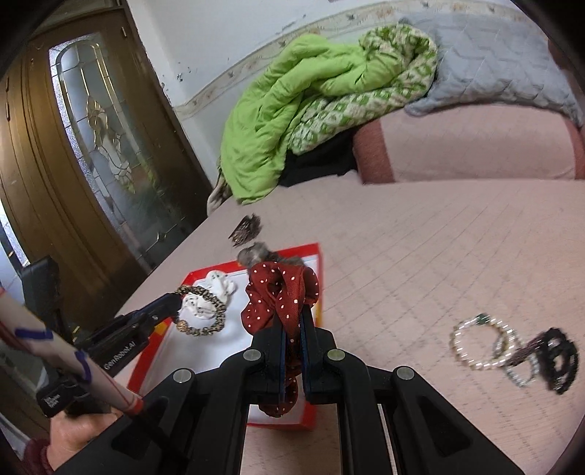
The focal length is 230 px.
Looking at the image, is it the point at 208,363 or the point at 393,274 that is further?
the point at 393,274

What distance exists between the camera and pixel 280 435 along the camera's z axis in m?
0.155

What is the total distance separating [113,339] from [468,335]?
12.28 inches

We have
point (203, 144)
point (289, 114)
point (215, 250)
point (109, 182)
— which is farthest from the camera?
point (203, 144)

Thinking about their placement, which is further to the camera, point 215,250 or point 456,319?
point 215,250

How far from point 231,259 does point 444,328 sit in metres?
0.409

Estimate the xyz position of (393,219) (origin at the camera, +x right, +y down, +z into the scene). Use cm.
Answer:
(19.1, -6.0, 37.4)

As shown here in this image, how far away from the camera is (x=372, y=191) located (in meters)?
0.502

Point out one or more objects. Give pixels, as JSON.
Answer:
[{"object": "hair tie", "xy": [203, 315]}, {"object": "red dotted scrunchie", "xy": [279, 294]}, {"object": "wooden door", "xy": [91, 146]}, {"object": "tray", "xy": [315, 309]}, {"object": "black beaded bracelet", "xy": [559, 360]}]

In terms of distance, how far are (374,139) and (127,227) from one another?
1.010 meters

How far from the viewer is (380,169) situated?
1.737ft

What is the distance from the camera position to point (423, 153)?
1.458ft

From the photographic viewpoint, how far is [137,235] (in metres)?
0.855

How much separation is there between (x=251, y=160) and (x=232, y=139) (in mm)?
161

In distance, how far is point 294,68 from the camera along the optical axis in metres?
0.518

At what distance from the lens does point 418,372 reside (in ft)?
0.530

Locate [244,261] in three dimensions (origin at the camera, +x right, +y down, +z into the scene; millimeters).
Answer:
(-58, 12, 293)

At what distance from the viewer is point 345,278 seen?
30.6cm
